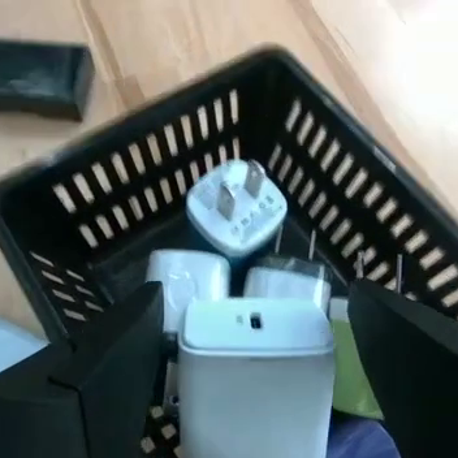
Operator: For the basket @ column 86, row 210, give the up-or-down offset from the gripper's boresight in the wrist image.
Robot: Estimate: 0.012 metres up.
Operator: In the wrist image, what vertical offset does the white adapter @ column 236, row 202 have from the end effector's pointing axis?
Robot: I'd say 0.016 metres up.
Operator: Relative to my fingertips, how far to the side is the basket @ column 86, row 210?
Robot: Around 0.060 metres to the left.
Operator: If I'm looking through this camera, how far away is the basket @ column 86, row 210?
Robot: Maybe 0.147 metres.
Operator: Which way, and how far, should the hand shift sideways to be centered on the white adapter @ column 236, row 202?
Robot: I'd say 0.008 metres to the left.
Operator: How far off is the white adapter @ column 236, row 202 from whoever took this picture?
Robot: Roughly 0.140 metres from the viewpoint.
